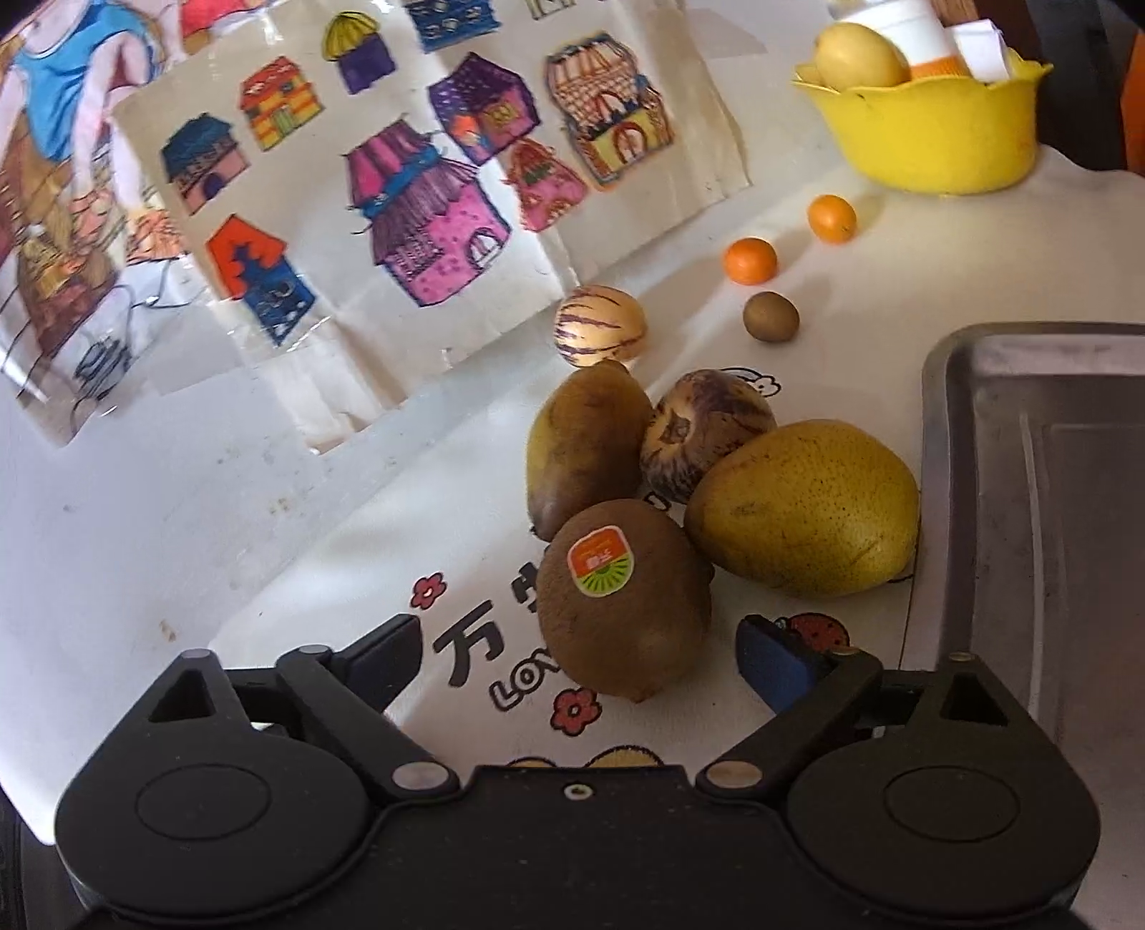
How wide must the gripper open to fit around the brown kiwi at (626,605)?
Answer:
That'd be about 0.053 m.
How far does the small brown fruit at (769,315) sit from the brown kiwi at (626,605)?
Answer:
About 0.180 m, straight-line.
